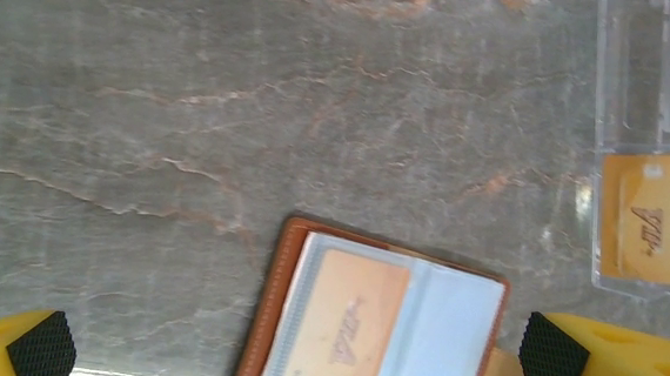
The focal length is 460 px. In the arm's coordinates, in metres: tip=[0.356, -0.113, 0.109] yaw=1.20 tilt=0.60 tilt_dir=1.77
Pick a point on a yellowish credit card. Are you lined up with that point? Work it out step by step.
Yellowish credit card: pixel (333, 334)
Spot straight below the gripper: (171, 224)
Error right in the picture: about 0.067 m
Error up in the picture: about -0.060 m
Picture right, in the arm's axes = (cos(yaw), sin(yaw)) = (cos(1.20), sin(1.20)) = (0.362, 0.932)
Picture up, in the arm's axes = (-sin(yaw), cos(yaw)) = (-0.932, 0.362)
Move = error right * picture right + error up * picture up = 0.067 * (0.362, 0.932) + (-0.060) * (-0.932, 0.362) = (0.080, 0.041) m
New position = tip + move = (0.356, -0.113) + (0.080, 0.041) = (0.436, -0.072) m
Distance to move = sqrt(0.080^2 + 0.041^2) = 0.090 m
Lined up (within 0.02 m)? 0.090 >= 0.02, so no
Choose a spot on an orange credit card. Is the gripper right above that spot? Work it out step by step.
Orange credit card: pixel (638, 221)
Spot straight below the gripper: (171, 224)
Error right in the picture: about 0.290 m
Error up in the picture: about -0.035 m
Picture right, in the arm's axes = (cos(yaw), sin(yaw)) = (cos(1.20), sin(1.20)) = (0.362, 0.932)
Picture up, in the arm's axes = (-sin(yaw), cos(yaw)) = (-0.932, 0.362)
Move = error right * picture right + error up * picture up = 0.290 * (0.362, 0.932) + (-0.035) * (-0.932, 0.362) = (0.138, 0.258) m
New position = tip + move = (0.356, -0.113) + (0.138, 0.258) = (0.494, 0.145) m
Distance to move = sqrt(0.138^2 + 0.258^2) = 0.293 m
Lined up (within 0.02 m)? 0.293 >= 0.02, so no
